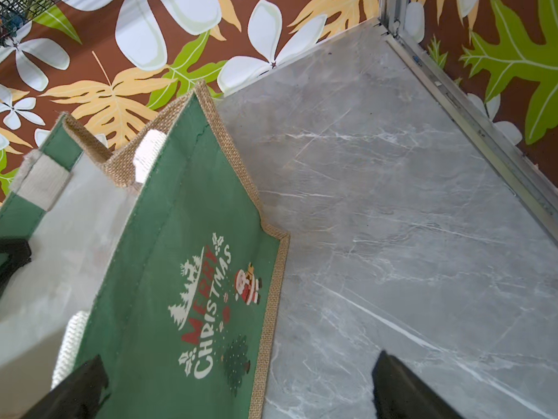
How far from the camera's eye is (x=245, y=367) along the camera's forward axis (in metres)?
0.303

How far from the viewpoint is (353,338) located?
0.321 m

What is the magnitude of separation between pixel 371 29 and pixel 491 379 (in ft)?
1.650

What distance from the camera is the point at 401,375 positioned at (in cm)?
8.8

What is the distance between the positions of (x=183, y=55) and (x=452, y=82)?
0.457m

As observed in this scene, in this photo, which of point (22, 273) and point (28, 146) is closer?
point (22, 273)

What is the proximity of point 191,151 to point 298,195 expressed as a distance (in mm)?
218

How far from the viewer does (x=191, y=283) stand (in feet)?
0.718

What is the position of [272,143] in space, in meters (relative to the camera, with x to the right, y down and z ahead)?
(-0.015, -0.102, 0.473)

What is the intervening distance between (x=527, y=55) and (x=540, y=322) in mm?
266

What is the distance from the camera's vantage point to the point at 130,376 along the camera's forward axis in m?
0.154

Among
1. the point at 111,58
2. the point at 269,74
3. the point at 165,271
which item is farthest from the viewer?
the point at 269,74

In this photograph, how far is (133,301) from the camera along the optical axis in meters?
0.161

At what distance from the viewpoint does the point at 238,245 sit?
31.0cm

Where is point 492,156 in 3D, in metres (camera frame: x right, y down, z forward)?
(0.246, -0.057, 0.381)

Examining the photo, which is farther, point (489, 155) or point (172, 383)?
point (489, 155)

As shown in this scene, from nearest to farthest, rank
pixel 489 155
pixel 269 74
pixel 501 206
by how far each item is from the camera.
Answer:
pixel 501 206, pixel 489 155, pixel 269 74

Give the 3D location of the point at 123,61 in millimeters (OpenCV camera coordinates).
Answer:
(-286, -253, 474)

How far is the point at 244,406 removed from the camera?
292 mm

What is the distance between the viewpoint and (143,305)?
169 mm

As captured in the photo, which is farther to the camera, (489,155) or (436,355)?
(489,155)

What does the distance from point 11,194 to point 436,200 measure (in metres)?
0.448

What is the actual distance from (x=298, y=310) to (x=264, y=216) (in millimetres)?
127
